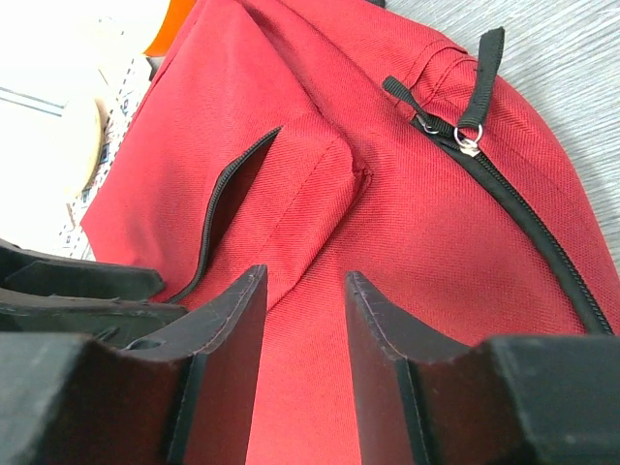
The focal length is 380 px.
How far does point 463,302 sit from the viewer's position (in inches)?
6.17

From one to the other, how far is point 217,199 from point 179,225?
0.052m

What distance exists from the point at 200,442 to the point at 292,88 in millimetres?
160

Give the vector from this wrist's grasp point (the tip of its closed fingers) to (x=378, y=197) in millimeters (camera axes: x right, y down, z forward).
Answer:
(34, -34, 26)

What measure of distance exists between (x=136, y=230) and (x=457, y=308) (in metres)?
0.215

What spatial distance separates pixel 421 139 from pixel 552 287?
8.3 cm

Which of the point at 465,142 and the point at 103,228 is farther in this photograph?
the point at 103,228

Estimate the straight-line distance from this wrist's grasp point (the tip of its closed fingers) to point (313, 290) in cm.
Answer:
4.6

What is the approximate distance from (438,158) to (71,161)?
27.48 inches

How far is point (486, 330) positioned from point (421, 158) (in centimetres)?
7.8

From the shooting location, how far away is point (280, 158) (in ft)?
0.586

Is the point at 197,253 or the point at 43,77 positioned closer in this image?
the point at 197,253

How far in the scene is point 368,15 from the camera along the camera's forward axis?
0.684 ft

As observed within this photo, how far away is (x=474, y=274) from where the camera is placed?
0.155 metres

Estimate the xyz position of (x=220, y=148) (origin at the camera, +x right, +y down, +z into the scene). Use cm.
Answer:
(-4.8, -4.4, 20.2)

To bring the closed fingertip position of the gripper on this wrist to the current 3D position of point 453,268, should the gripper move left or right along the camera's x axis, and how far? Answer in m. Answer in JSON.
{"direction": "right", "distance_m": 0.062}

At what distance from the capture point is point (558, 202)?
150mm

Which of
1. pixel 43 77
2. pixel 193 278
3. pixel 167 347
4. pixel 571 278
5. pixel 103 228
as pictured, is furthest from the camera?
pixel 43 77

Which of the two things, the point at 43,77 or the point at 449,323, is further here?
the point at 43,77

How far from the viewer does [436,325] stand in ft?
0.529

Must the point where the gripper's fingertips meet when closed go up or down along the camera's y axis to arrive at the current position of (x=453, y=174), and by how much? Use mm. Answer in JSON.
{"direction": "up", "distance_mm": 43}

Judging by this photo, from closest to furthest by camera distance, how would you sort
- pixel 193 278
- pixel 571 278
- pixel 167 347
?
1. pixel 167 347
2. pixel 571 278
3. pixel 193 278

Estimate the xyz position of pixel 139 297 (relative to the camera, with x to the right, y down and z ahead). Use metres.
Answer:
(-0.111, 0.042, 0.242)

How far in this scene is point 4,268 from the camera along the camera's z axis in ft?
0.659

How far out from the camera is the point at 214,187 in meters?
0.191

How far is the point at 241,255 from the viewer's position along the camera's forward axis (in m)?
0.204

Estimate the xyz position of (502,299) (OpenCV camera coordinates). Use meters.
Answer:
(0.077, 0.027, 0.152)
